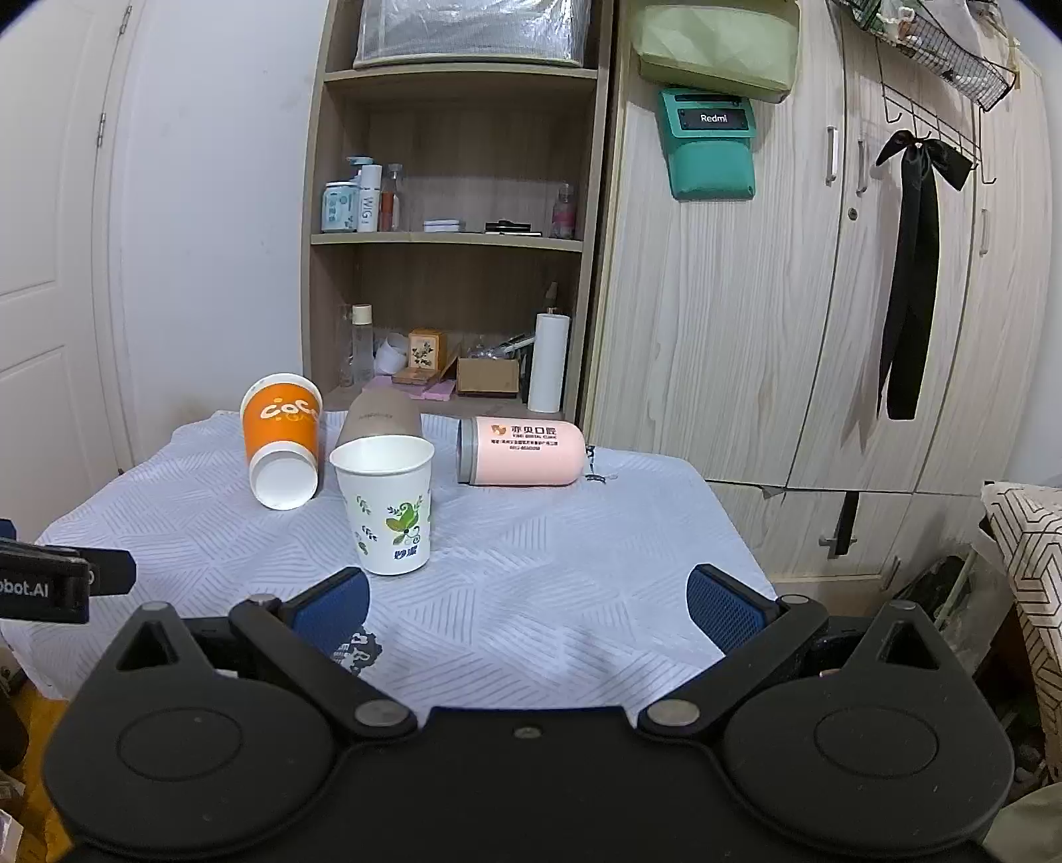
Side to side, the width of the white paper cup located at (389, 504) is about 5.4 centimetres.
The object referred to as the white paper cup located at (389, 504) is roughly 9.6 centimetres long.
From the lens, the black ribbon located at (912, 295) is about 55.2 centimetres away.
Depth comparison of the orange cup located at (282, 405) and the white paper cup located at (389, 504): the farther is the orange cup.
